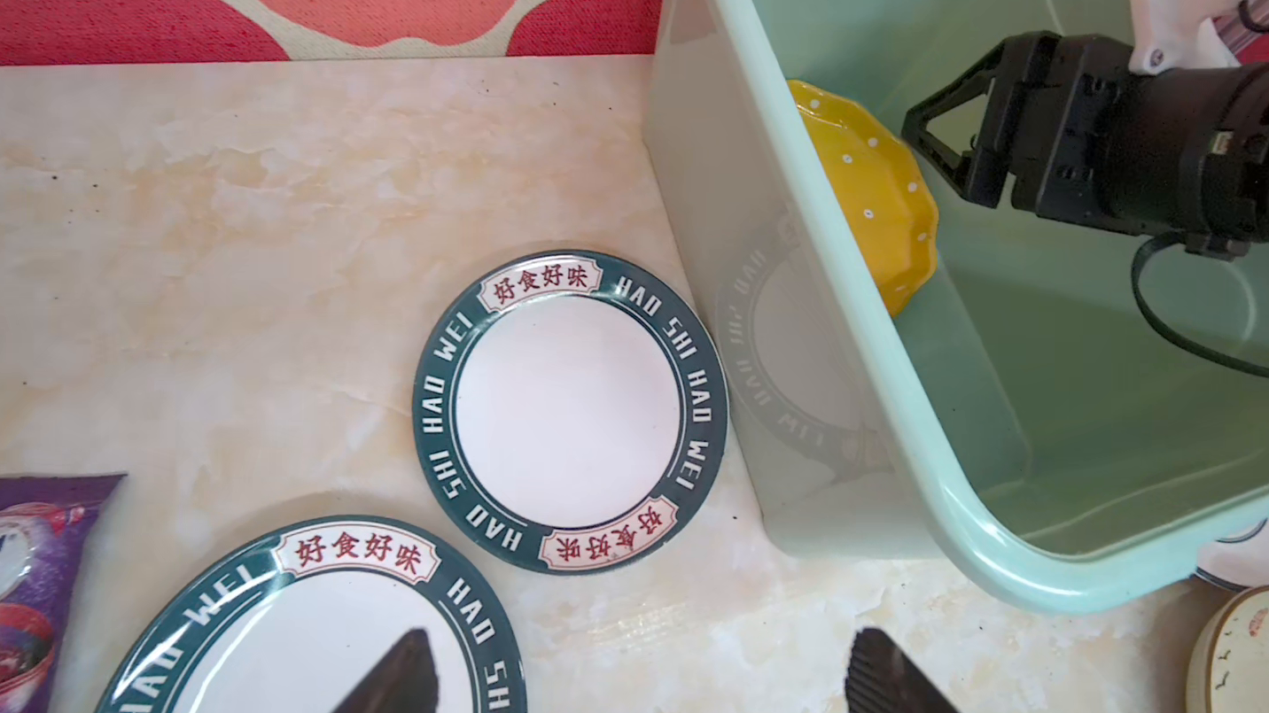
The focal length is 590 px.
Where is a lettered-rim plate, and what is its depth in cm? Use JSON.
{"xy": [560, 551], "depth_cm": 31.4}
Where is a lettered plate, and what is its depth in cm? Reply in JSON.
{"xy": [572, 399], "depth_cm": 35.9}
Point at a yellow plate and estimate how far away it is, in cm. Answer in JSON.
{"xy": [873, 174], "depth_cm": 46.2}
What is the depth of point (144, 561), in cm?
28.8
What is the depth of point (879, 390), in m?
0.184
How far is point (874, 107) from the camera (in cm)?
49.1
